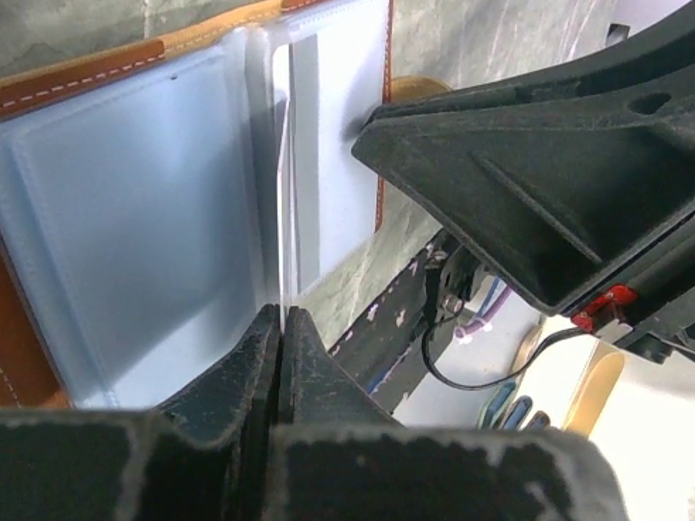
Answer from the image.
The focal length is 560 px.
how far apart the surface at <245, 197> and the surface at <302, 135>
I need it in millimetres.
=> 25 millimetres
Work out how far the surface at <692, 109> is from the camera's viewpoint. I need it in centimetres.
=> 13.1 centimetres
